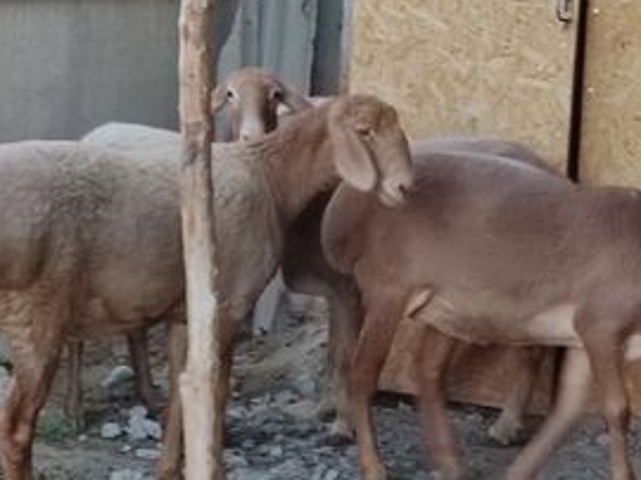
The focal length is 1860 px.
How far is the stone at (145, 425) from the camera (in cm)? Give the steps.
Endpoints: (125, 430), (161, 430)
Real size: about 15.3 cm
Size in pixels = 161 - 125 = 36 px
Distance = focal length * real size / size in pixels = 1860 * 15.3 / 36 = 790.5 cm
